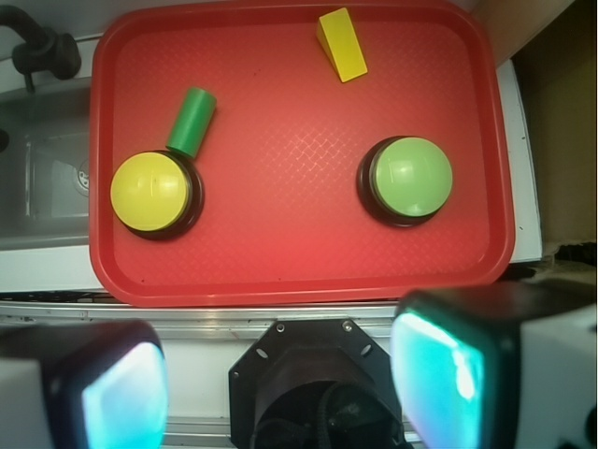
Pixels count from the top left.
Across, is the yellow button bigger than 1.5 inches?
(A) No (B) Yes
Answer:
B
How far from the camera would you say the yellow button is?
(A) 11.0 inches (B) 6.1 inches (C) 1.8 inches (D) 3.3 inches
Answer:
A
